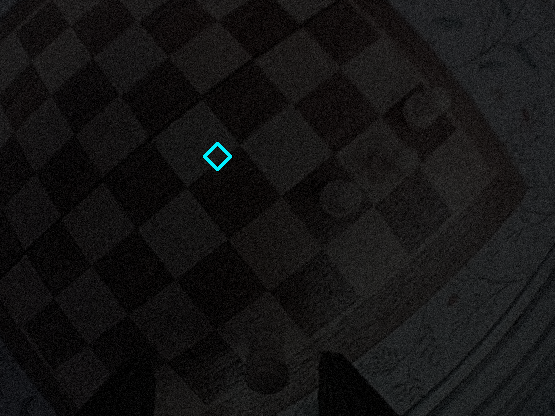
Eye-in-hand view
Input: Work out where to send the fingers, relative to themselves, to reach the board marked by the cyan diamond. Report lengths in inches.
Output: About 0.3 in to the left, 1.3 in up and 3.4 in forward.
